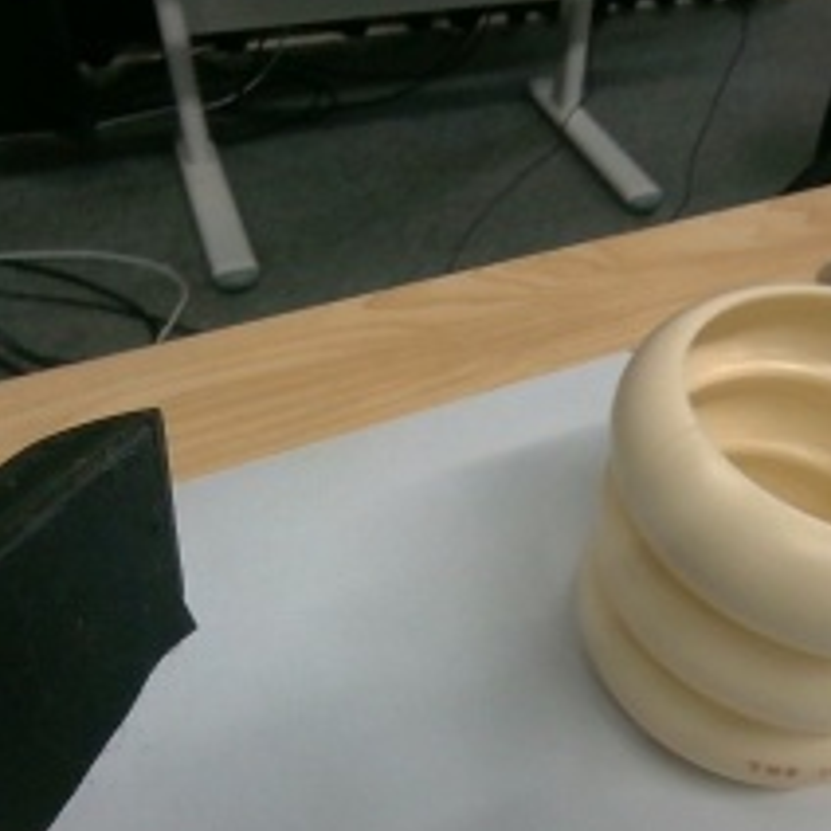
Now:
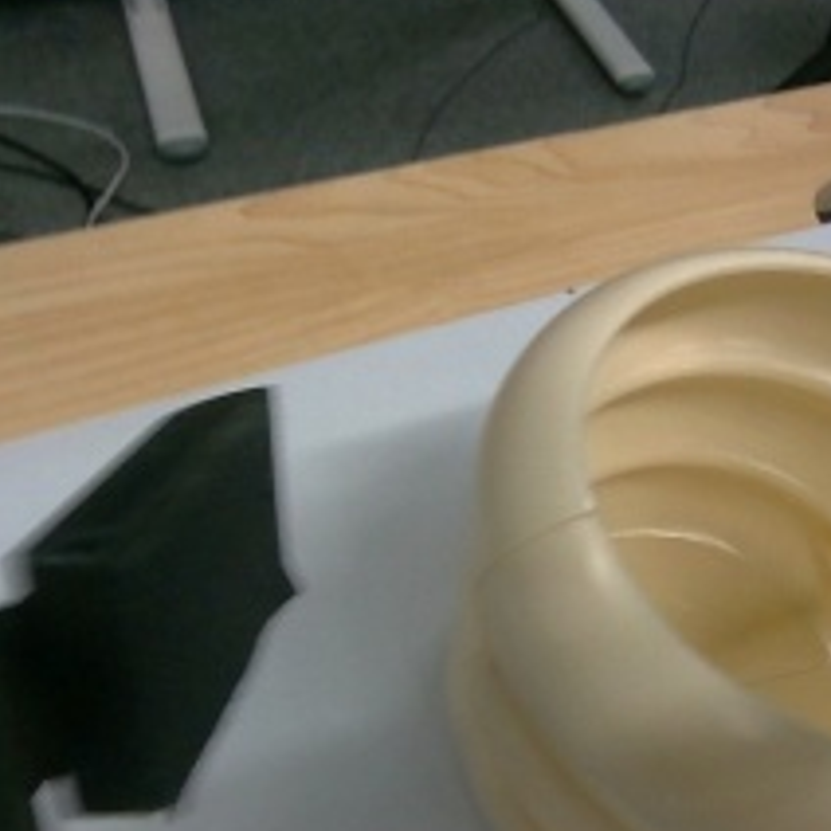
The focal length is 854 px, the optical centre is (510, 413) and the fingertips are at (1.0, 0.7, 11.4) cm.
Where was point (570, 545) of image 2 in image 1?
[689, 447]
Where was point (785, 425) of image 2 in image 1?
[814, 420]
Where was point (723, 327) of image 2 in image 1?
[764, 343]
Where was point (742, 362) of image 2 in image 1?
[780, 367]
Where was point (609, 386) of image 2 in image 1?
[694, 379]
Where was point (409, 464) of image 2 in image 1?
[523, 477]
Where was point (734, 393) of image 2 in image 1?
[776, 396]
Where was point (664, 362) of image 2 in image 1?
[727, 366]
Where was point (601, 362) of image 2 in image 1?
[689, 348]
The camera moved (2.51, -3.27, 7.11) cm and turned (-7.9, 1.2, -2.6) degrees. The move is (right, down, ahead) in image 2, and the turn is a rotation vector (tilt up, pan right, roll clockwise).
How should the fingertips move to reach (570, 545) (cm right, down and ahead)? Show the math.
Same point in image 1: (689, 447)
Lens distortion: small
With the camera's turn undone = (689, 447) rotated by (7.9, -1.2, 2.6) degrees = (672, 337)
Parallax in y = 337 - 545 = -208 px
Pixels from centre = 337 - 413 = -76 px
Depth = (focal length · move down - pixels from centre · move ahead) / parallax = (854 · (-3.27) - (-76) · 7.11) / (-208) = (-2792.58 - (-540.36)) / (-208) = -2252.22 / (-208) = 10.8 cm
Right of the camera = (x - centre x) · depth / focal length = (570 - 510) · 10.8 / 854 = 0.8 cm
Down from the camera = (y - centre y) · depth / focal length = (545 - 413) · 10.8 / 854 = 1.7 cm
From the fingertips = (right, down, depth) - fingertips = (0.8, 1.7, 10.8) - (1.0, 0.7, 11.4) = (-0.2, 1.0, -0.6) cm
Between the fingers? yes
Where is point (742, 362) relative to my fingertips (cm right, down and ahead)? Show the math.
Same point in image 1: (780, 367)
Lens distortion: small
With the camera's turn undone = (780, 367) rotated by (7.9, -1.2, 2.6) degrees = (769, 260)
Parallax in y = 260 - 362 = -102 px
Pixels from centre = 260 - 413 = -153 px
Depth = (focal length · move down - pixels from centre · move ahead) / parallax = (854 · (-3.27) - (-153) · 7.11) / (-102) = (-2792.58 - (-1087.83)) / (-102) = -1704.75 / (-102) = 16.7 cm
Right of the camera = (x - centre x) · depth / focal length = (742 - 510) · 16.7 / 854 = 4.5 cm
Down from the camera = (y - centre y) · depth / focal length = (362 - 413) · 16.7 / 854 = -1.0 cm
From the fingertips = (right, down, depth) - fingertips = (4.5, -1.0, 16.7) - (1.0, 0.7, 11.4) = (3.5, -1.7, 5.3) cm
Between the fingers? no
